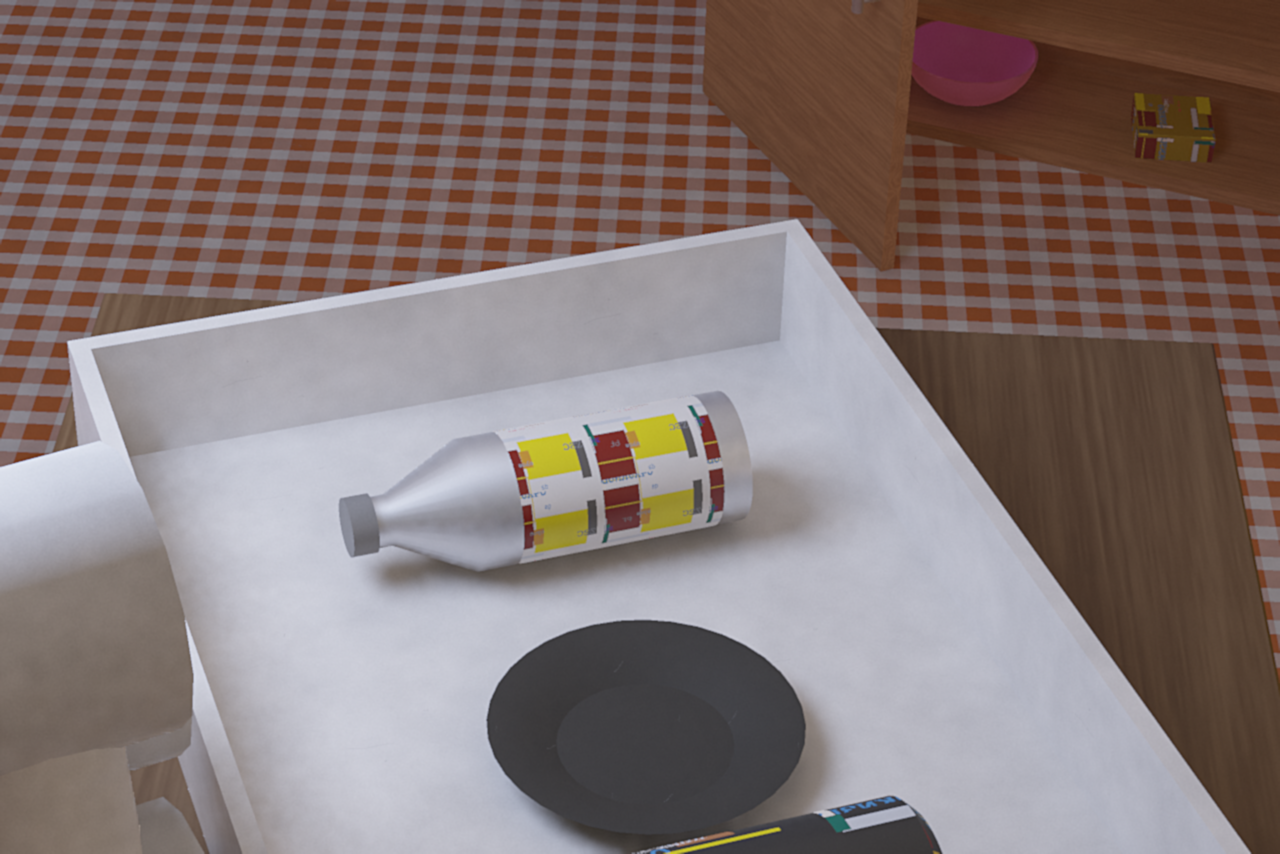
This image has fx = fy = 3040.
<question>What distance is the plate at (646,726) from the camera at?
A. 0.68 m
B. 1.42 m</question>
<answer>B</answer>
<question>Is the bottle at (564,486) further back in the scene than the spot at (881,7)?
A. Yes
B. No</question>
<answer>B</answer>
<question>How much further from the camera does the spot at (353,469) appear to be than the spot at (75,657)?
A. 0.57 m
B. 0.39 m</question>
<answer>A</answer>
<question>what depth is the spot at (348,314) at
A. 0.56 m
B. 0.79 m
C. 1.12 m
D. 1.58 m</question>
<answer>D</answer>
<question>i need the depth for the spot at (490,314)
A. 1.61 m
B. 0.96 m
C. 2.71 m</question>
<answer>A</answer>
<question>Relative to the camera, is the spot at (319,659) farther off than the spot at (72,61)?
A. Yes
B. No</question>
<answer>B</answer>
